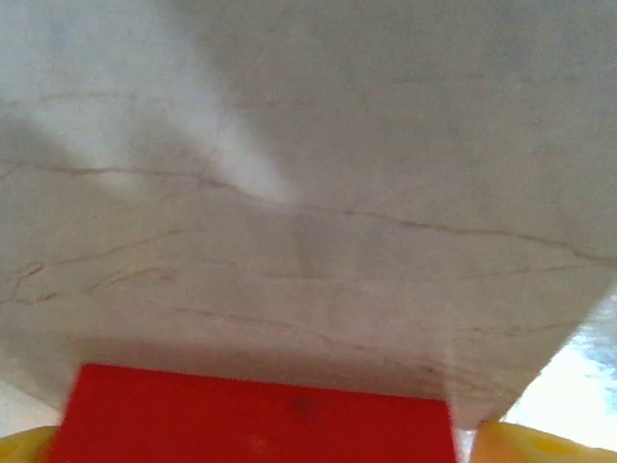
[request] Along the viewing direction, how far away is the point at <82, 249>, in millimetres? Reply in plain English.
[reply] Relative to the camera, the point at <82, 249> sits at a depth of 62 mm.
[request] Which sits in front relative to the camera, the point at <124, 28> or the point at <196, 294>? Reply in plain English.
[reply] In the depth comparison of the point at <124, 28> and the point at <196, 294>, the closer one is the point at <124, 28>.
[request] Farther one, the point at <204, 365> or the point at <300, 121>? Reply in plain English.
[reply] Measured from the camera, the farther of the point at <204, 365> and the point at <300, 121> is the point at <204, 365>.
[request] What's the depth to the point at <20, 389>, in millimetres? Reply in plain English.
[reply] In this image, the depth of the point at <20, 389> is roughly 88 mm.
